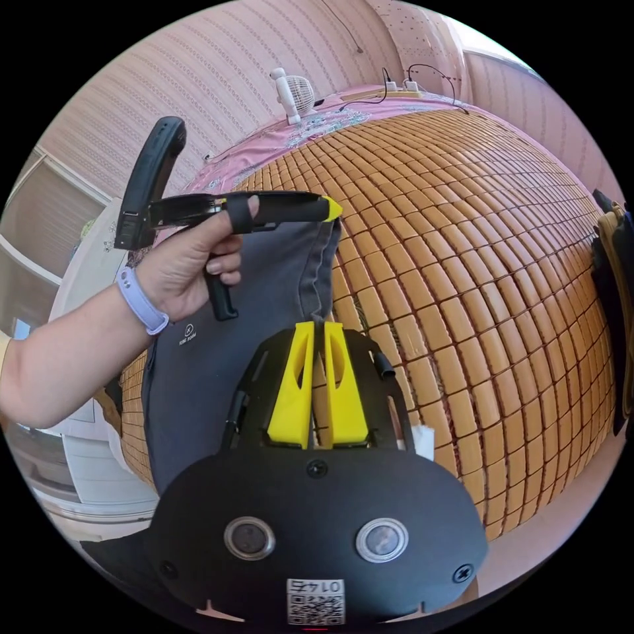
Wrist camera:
1. What's the distance to the spot at (444, 207) from the camera position? Reply in plain English.
Depth: 159 millimeters.
2. What's the distance to the dark gray cotton short-sleeve shirt at (264, 317) from the camera position? Reply in plain English.
Depth: 204 millimeters.
3. What's the distance to the spot at (232, 184) from the camera position? Reply in plain English.
Depth: 437 millimeters.
4. What's the distance to the spot at (467, 402) from the camera position? Reply in plain English.
Depth: 107 millimeters.
